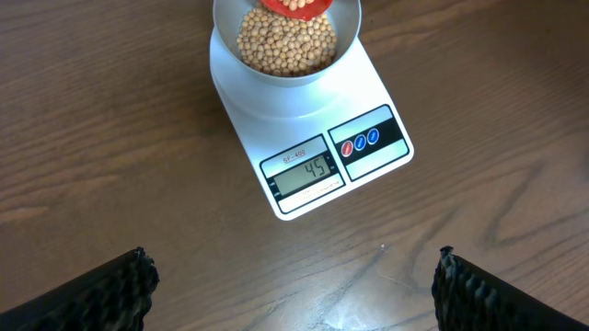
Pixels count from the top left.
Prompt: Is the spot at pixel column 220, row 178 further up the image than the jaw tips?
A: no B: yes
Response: B

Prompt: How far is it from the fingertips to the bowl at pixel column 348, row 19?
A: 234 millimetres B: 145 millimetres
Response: A

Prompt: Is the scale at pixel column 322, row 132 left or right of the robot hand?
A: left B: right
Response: B

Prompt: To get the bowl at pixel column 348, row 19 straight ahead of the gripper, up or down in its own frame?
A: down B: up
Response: B

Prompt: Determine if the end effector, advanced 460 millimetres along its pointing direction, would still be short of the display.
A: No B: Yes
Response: A

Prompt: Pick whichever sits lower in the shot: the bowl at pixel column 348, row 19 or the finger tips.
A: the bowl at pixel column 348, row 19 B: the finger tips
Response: B

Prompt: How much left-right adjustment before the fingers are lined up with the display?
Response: 14 millimetres right.

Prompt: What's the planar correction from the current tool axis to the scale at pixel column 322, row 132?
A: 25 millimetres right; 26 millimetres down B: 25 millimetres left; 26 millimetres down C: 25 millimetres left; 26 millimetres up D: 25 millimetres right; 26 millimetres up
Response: A

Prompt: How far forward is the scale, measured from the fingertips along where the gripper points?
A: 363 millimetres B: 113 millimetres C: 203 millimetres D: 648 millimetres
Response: C

